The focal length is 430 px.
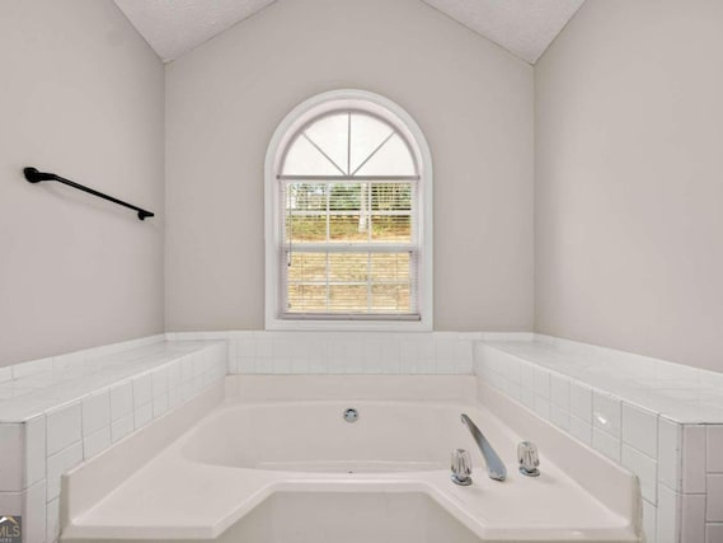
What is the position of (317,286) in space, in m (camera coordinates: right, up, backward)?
(-0.26, -0.09, -2.49)

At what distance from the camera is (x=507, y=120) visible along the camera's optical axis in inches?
93.1

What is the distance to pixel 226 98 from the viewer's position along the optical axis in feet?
7.67

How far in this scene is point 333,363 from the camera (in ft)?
7.48

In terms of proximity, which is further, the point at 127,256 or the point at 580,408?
the point at 127,256

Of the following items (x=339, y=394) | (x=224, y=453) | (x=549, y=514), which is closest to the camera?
(x=549, y=514)

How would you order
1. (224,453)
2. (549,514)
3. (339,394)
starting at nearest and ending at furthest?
(549,514), (224,453), (339,394)

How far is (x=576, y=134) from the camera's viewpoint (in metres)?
1.95

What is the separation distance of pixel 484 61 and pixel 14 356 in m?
2.47

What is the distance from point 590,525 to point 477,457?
2.64 feet

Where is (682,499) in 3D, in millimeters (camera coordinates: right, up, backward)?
(663, -470, -916)

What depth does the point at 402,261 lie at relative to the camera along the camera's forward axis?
251 centimetres

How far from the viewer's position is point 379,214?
2.50 m

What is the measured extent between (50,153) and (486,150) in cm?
198

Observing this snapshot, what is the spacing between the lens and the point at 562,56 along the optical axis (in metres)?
2.09

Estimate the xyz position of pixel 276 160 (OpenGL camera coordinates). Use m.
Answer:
(-0.47, 0.61, -2.38)

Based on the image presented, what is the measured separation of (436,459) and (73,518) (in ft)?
5.00

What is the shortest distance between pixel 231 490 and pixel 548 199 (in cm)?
192

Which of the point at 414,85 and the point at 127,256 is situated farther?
the point at 414,85

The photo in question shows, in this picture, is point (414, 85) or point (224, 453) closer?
point (224, 453)

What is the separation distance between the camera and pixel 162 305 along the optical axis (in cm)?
229

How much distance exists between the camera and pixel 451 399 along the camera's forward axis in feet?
7.34

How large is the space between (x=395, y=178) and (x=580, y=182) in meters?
0.95
